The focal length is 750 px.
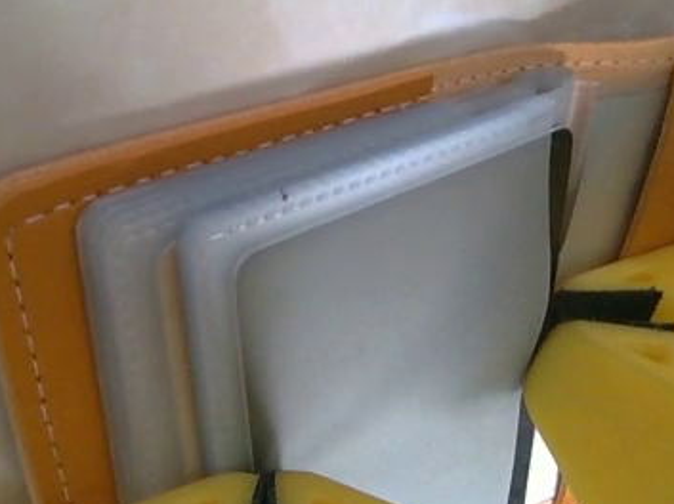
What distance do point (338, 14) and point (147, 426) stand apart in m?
0.05

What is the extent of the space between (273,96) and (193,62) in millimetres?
11

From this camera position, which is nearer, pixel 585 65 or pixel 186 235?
pixel 186 235

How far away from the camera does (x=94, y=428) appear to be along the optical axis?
0.08m

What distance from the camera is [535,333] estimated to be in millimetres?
123

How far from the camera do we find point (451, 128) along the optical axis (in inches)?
3.55

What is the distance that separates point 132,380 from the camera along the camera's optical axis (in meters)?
0.08

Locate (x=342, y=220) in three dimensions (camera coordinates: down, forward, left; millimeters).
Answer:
(-4, 85, 0)

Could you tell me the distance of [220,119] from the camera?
0.259ft

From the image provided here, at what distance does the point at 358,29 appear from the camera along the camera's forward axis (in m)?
0.09

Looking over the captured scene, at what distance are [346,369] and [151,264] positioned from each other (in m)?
0.03

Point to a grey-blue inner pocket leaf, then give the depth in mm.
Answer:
(392, 323), 99 mm

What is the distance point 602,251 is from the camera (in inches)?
5.14

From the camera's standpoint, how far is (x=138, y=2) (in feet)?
0.22

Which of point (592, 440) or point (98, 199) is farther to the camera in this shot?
point (592, 440)

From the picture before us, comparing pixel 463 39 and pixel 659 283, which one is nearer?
pixel 463 39

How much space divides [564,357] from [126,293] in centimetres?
7.0

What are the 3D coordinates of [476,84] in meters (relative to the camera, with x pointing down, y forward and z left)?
(-0.022, 0.100, -0.018)
